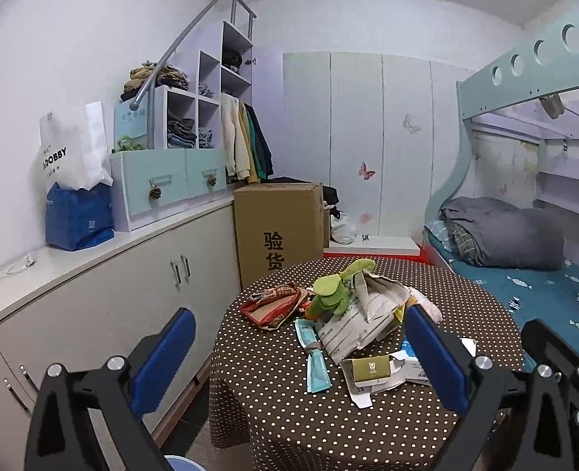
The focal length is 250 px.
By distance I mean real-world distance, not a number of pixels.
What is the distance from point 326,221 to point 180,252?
103.0cm

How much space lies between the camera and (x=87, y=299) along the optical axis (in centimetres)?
51.8

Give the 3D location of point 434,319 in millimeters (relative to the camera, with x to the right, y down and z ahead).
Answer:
(229, 132, 338)

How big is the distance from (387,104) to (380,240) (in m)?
1.050

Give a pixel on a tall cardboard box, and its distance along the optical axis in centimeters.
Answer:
(278, 230), 134.1 centimeters

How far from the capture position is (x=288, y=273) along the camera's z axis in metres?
0.616

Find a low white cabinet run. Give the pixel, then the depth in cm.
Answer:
(103, 287), 57.9 cm

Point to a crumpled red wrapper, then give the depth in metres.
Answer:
(274, 304), 0.424 metres

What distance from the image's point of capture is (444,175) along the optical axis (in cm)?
167.5

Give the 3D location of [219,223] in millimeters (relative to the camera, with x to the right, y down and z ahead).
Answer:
(-359, -59, 1259)

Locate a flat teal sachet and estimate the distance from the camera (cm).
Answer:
(315,357), 31.6 cm

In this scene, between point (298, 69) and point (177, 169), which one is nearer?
point (177, 169)

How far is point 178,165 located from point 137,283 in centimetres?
56.7

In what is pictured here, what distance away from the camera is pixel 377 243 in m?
1.763

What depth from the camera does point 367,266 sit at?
1.340 ft

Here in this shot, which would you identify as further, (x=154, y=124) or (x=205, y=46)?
(x=205, y=46)

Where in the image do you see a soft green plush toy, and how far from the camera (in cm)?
(332, 289), 38.6 cm

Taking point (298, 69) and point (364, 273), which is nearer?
point (364, 273)

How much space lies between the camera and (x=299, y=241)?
52.68 inches

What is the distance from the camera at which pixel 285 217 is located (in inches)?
51.65

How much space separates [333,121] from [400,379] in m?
1.858

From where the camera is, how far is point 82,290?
0.503m

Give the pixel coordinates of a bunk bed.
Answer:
(544, 291)
